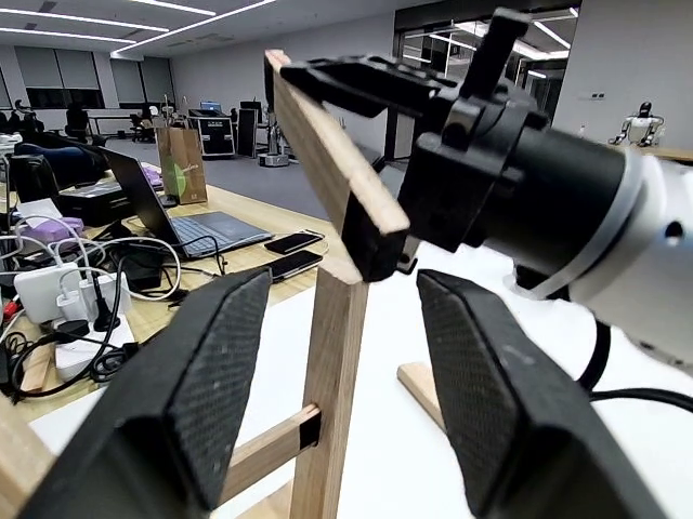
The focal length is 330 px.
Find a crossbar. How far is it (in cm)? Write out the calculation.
Position in the image: (272, 446)
Endpoints: (257, 436), (277, 468)
Apparent size = sqrt((277 - 257)^2 + (468 - 436)^2) = 38 px
True size ≈ 2.5 cm
Depth = focal length * true size / apparent size = 330 * 2.5 / 38 = 21.7 cm
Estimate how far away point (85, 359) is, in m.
0.438
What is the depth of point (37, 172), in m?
0.866
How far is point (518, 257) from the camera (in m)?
0.127
